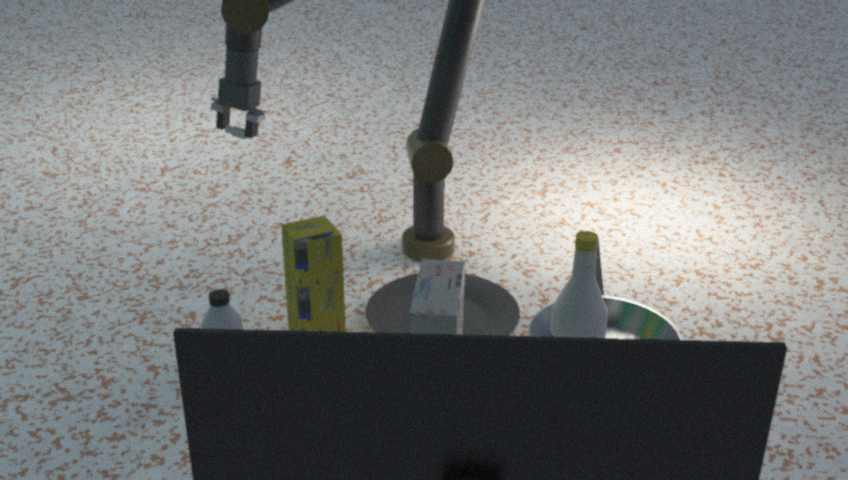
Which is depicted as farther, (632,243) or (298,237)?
(632,243)

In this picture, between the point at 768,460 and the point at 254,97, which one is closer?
the point at 768,460

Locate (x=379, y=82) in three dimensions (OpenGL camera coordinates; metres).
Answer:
(-0.122, 0.432, -2.735)

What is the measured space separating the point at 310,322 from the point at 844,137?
1504 mm

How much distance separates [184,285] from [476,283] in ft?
1.707

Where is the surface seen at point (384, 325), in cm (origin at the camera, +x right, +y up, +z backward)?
(-6.5, -14.1, -164.5)

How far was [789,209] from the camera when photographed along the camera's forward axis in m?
2.060

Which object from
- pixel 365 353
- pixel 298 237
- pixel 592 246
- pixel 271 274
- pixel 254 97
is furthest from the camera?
pixel 271 274

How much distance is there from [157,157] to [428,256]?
78.4cm

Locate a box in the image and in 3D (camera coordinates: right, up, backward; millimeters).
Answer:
(314, 275), at (-168, -55, -1534)

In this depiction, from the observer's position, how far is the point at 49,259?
185.9 cm

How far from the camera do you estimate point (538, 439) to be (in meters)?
0.910

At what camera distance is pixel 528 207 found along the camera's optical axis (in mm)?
2062

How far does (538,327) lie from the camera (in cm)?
161.2

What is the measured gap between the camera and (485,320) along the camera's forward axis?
1676mm

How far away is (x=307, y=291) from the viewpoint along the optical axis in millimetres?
1541

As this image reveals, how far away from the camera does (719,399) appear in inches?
34.72

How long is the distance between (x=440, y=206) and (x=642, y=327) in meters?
0.433
